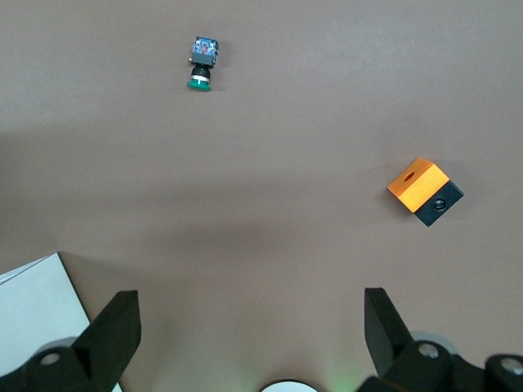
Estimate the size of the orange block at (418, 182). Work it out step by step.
Actual size ~ 7.1 cm
Edge pixels: (400, 200), (436, 166)
Size in pixels = sqrt((436 - 400)**2 + (200 - 166)**2) = 50 px
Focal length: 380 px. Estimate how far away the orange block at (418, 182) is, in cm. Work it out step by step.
Distance from the camera = focal length * actual size / size in pixels = 380 * 7.1 / 50 = 54.0 cm
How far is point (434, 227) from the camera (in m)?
0.636
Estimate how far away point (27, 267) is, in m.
0.611
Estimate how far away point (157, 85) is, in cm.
63.3
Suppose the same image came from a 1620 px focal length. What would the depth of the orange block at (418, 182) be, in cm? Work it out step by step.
Distance from the camera = focal length * actual size / size in pixels = 1620 * 7.1 / 50 = 230.0 cm
